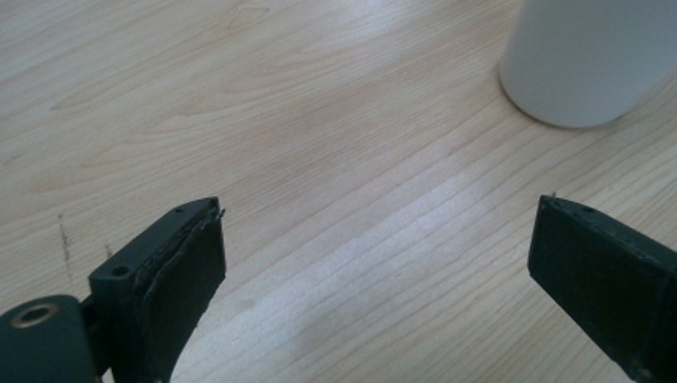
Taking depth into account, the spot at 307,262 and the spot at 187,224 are 95 millimeters apart.
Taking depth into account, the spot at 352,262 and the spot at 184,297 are 100 millimeters apart.
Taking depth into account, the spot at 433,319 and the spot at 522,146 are 102 millimeters apart.
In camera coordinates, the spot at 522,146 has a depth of 181 millimeters.
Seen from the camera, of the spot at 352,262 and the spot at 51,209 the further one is the spot at 51,209.
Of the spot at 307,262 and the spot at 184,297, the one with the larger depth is the spot at 307,262.
